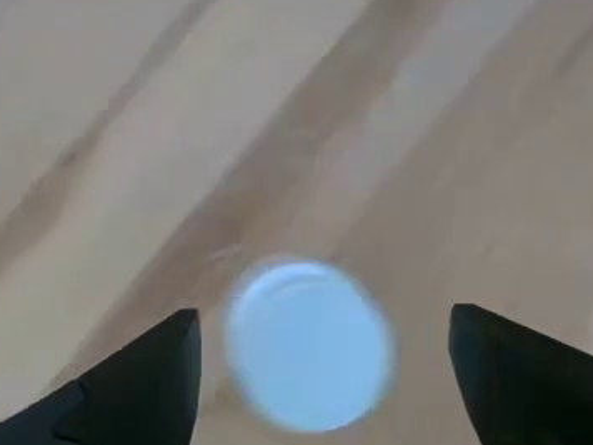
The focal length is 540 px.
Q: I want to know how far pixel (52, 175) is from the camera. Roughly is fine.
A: Close to 189 mm.
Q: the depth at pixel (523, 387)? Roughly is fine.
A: Maybe 81 mm.
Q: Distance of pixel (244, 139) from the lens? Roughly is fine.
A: Looks like 200 mm.
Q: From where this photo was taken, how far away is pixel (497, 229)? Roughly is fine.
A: Its depth is about 216 mm.
